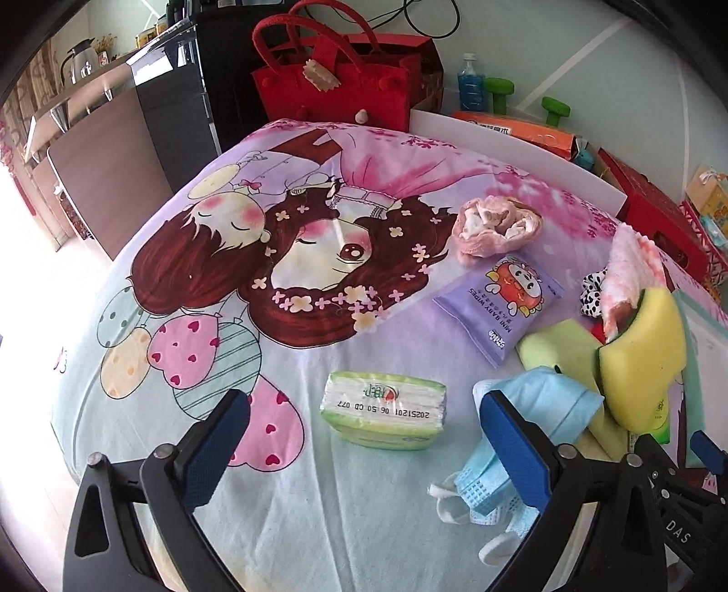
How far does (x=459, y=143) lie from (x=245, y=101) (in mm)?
439

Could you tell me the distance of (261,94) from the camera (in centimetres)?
38.9

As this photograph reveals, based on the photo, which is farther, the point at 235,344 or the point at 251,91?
the point at 251,91

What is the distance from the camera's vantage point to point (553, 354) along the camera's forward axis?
13.9cm

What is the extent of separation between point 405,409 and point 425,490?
7.3 centimetres

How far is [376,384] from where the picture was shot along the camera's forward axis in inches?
4.16

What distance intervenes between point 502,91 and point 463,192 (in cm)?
43.1

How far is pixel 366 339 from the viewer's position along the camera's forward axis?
182 mm

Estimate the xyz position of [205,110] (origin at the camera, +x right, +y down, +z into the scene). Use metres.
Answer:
(-0.307, -0.396, 0.374)

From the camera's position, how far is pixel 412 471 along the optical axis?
13.8 cm

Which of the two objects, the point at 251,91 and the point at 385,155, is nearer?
the point at 385,155

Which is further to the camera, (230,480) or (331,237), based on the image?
(331,237)

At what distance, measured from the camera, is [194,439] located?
7.0 cm

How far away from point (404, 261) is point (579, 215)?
28.7 centimetres

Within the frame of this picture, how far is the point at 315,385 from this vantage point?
0.542ft

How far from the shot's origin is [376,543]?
0.115 metres

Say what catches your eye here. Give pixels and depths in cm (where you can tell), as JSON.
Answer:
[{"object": "red felt bag", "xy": [332, 87], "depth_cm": 35.5}, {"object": "pink crumpled cloth", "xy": [498, 226], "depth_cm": 20.7}, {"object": "blue face mask", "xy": [557, 404], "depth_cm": 10.1}, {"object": "green tissue pack", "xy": [385, 410], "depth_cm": 10.0}, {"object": "yellow sponge", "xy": [646, 355]}, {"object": "green cloth", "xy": [560, 342]}]

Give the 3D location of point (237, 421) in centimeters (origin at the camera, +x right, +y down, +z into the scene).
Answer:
(-4.8, 4.1, 9.4)
